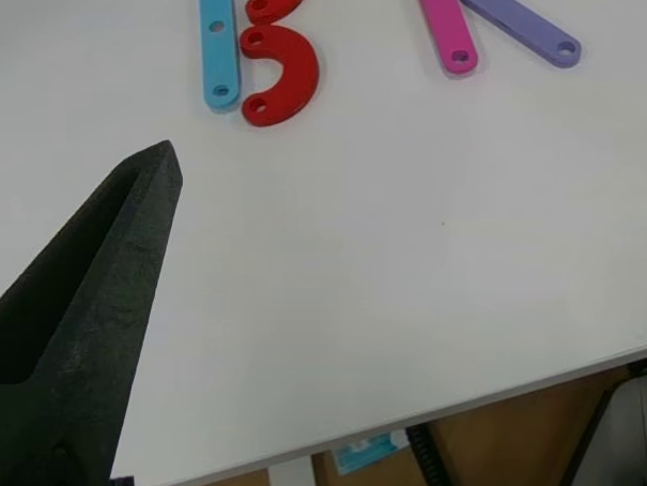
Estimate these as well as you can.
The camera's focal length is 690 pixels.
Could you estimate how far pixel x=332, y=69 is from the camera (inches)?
It's roughly 15.3 inches from the lens.

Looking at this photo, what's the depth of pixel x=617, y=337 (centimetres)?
Around 28.9 centimetres.

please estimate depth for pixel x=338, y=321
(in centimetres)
It's roughly 32.2 centimetres from the lens.

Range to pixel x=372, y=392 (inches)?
Pixel x=372, y=392 sits about 12.0 inches away.

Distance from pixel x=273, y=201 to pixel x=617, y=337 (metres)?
That's roughly 0.178 metres.

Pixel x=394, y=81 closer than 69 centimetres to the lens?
yes

